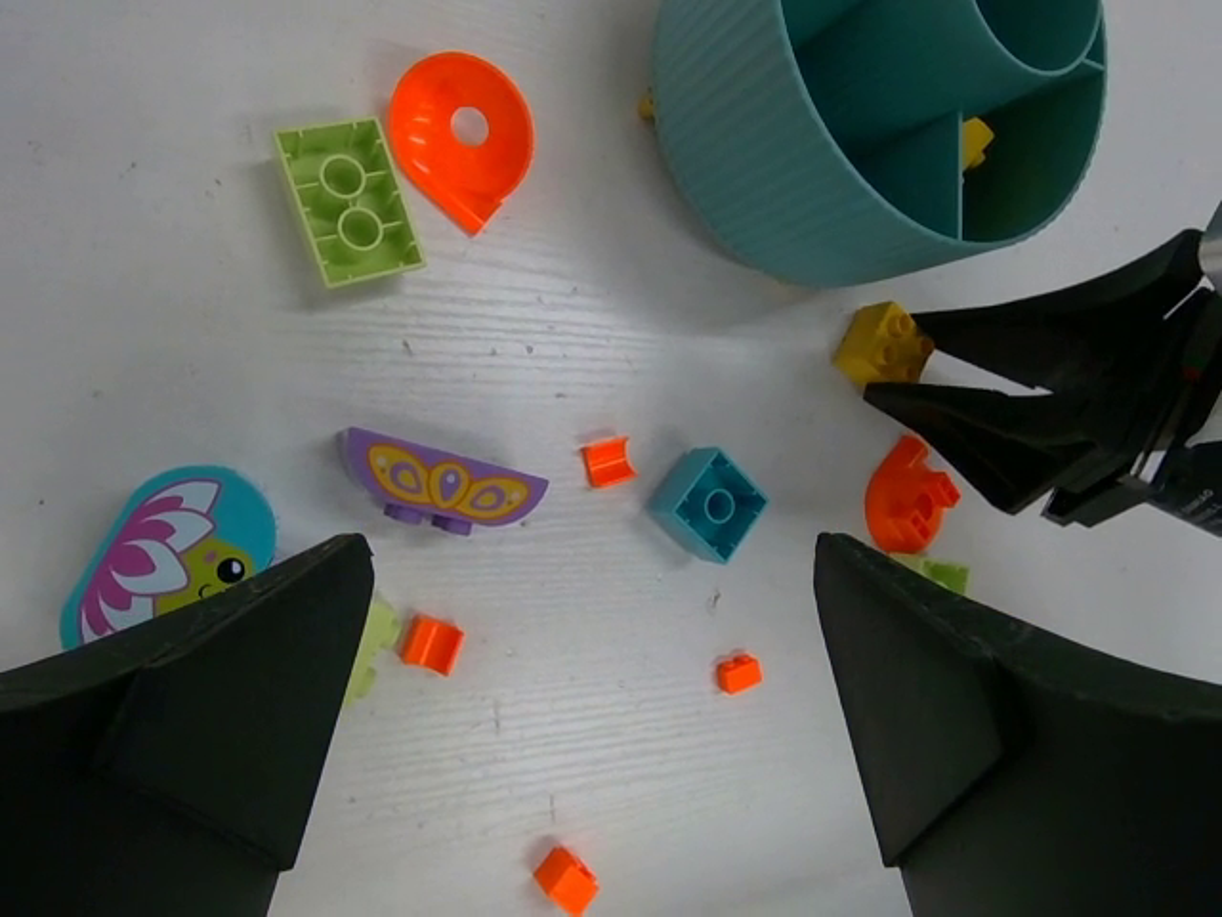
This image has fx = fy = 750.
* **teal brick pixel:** (707, 505)
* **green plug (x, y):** no green plug visible
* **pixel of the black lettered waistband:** not in this picture
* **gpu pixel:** gpu not found
